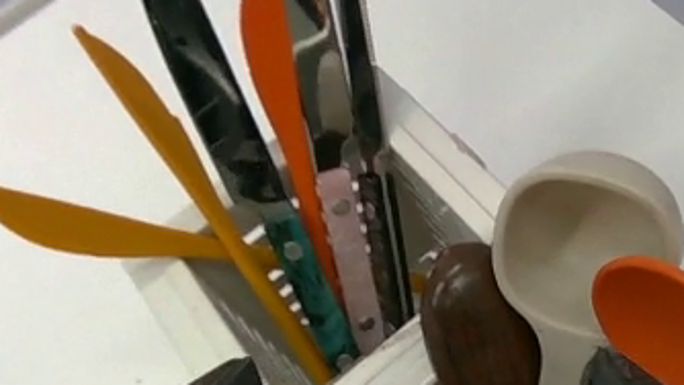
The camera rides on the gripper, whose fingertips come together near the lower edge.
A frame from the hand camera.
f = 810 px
> how far sideways is the orange spoon seen at column 664, row 320 from the tool tip
A rough figure will do. Answer in a sentence.
My estimate is 2 in right.
> How far forward must the end effector still travel before its fingertips come level with the orange spoon seen at column 664, row 320? A rough figure will do. Tell me briefly.
About 1 in.
